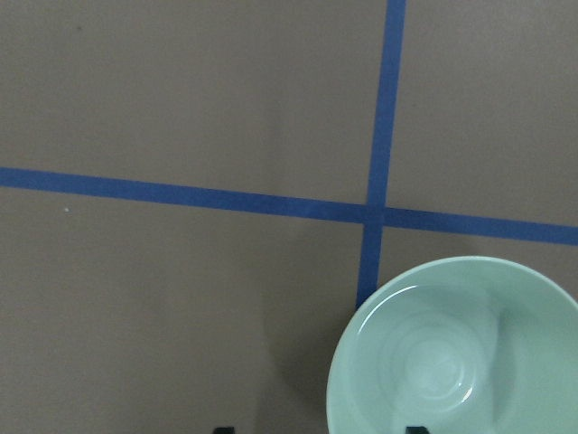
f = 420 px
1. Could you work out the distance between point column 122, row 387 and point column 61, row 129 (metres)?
0.135 metres
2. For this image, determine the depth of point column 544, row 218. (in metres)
0.219 metres
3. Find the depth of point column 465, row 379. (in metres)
0.216 metres
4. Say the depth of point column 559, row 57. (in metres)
0.222 metres
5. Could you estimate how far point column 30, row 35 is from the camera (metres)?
0.217 metres
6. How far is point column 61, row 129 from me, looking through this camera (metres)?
0.215 metres
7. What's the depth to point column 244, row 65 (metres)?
0.218 metres
